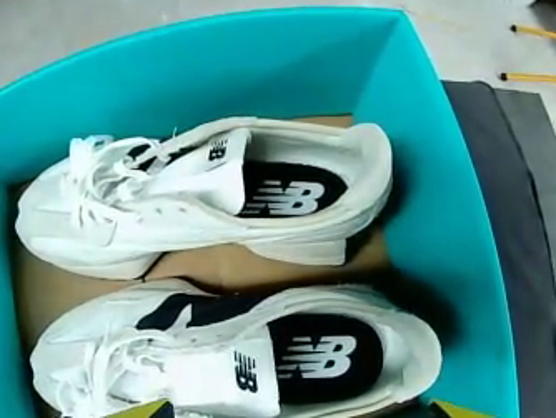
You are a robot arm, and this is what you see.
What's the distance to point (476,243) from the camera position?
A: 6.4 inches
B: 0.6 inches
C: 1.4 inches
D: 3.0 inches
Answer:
A
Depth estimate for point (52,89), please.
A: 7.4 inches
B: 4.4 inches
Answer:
A
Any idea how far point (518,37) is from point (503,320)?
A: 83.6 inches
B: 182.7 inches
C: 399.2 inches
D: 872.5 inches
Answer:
A
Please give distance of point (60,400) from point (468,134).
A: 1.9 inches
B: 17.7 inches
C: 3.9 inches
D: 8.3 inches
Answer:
B
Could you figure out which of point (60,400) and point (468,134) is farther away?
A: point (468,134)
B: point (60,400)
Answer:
A
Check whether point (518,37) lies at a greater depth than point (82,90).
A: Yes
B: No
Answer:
A
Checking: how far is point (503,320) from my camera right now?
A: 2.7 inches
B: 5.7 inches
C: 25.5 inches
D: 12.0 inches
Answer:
B
